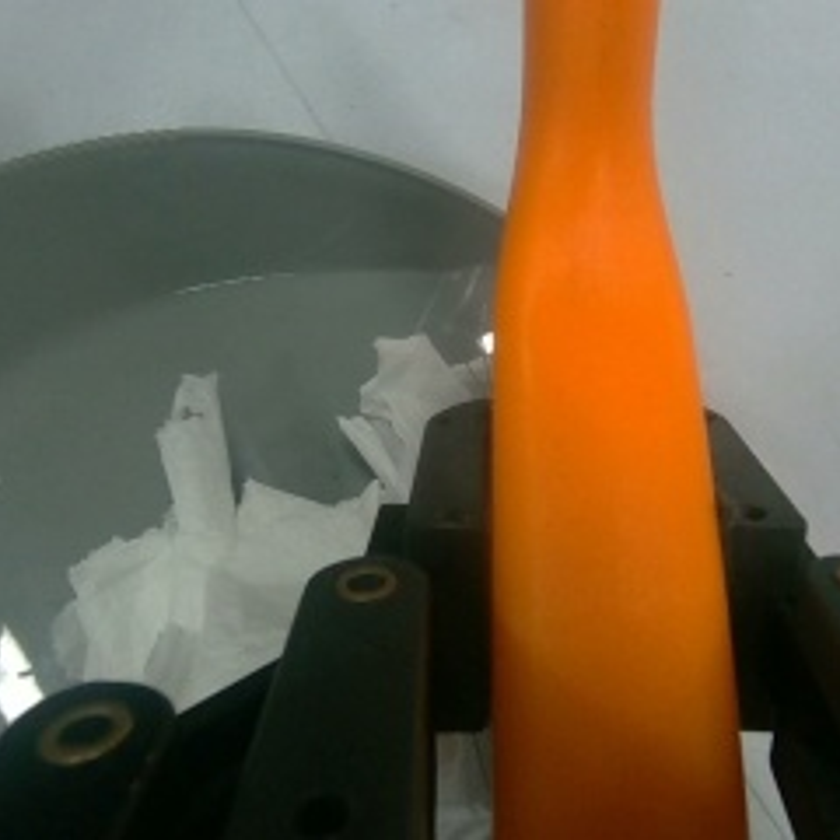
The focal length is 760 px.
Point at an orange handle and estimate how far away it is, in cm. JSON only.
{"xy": [614, 684], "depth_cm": 7.0}
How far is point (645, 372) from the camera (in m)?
0.083
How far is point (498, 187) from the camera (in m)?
0.182
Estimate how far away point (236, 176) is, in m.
0.168
